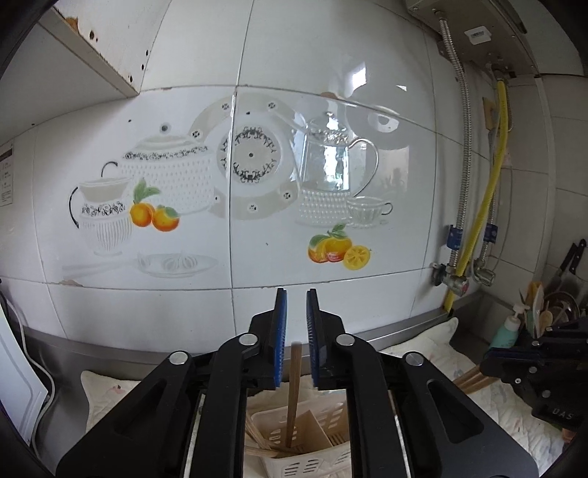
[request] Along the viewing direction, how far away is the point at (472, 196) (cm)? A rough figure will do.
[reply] 38 cm
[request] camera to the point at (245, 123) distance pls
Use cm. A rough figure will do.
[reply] 23 cm
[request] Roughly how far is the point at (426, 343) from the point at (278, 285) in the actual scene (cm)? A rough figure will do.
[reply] 36 cm
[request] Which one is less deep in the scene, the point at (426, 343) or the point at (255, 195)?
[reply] the point at (255, 195)
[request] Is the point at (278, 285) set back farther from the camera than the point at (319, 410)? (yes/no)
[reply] yes
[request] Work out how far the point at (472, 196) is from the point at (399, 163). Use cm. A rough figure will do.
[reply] 24 cm
